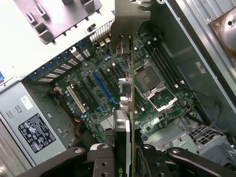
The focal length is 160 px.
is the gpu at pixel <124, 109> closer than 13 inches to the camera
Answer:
Yes.
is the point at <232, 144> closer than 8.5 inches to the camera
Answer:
No.
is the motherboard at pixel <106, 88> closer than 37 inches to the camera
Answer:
Yes.
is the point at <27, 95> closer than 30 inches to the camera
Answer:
Yes.
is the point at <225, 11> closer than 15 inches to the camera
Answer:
No.
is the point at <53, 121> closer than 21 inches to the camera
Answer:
Yes.
